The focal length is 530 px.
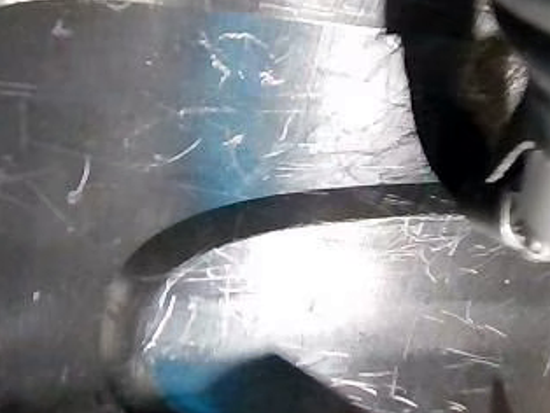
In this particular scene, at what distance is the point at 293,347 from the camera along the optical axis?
4.67 inches

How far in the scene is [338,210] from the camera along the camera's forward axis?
10.7 cm

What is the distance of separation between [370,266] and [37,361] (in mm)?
66

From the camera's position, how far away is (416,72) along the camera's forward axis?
9.4 cm

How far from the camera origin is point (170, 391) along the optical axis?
11.8 cm

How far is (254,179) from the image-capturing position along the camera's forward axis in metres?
0.102

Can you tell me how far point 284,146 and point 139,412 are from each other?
62mm

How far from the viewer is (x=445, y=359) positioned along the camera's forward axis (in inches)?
4.99

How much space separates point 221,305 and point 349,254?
2.8 centimetres

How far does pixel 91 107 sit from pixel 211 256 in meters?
0.035

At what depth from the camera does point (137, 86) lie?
0.292 feet

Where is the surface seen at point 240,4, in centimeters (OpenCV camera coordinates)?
(-0.6, -3.3, 8.5)

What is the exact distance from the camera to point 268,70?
3.64 inches

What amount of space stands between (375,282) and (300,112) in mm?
42

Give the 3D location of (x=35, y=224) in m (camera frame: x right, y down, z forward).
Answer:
(-0.040, 0.003, 0.097)

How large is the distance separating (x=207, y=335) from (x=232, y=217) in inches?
1.02

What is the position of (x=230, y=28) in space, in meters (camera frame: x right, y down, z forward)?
(-0.007, -0.030, 0.087)

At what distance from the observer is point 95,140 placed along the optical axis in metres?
0.092
